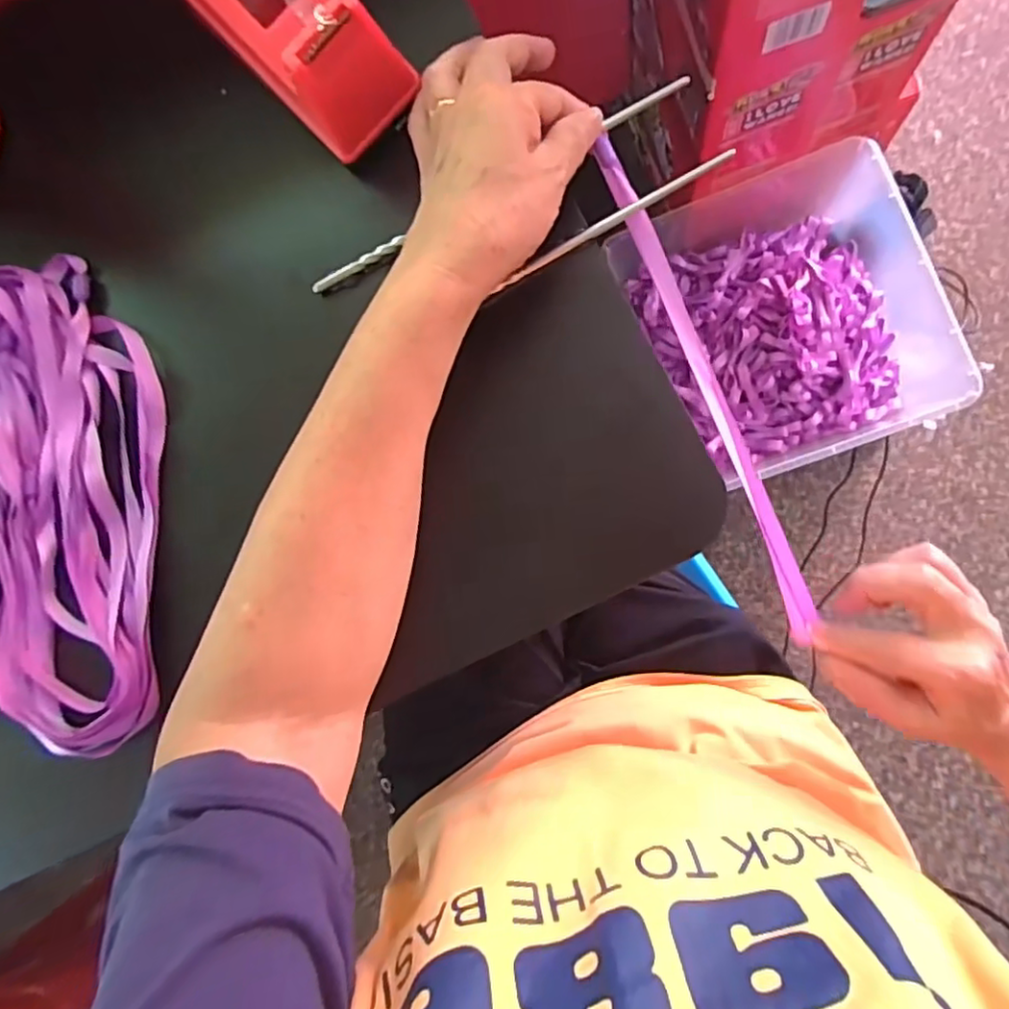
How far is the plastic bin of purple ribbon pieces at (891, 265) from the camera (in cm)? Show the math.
Edge pixels: (763, 172), (878, 441)
Actual size ~ 32.0 cm
Size in pixels = sqrt((878 - 763)**2 + (441 - 172)**2) = 293 px
Focal length ~ 620 px
Depth = focal length * actual size / size in pixels = 620 * 32.0 / 293 = 67.7 cm
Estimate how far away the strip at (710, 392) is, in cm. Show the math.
Edge pixels: (604, 136), (810, 639)
Actual size ~ 29.0 cm
Size in pixels = sqrt((810 - 604)**2 + (639 - 136)**2) = 544 px
Depth = focal length * actual size / size in pixels = 620 * 29.0 / 544 = 33.1 cm
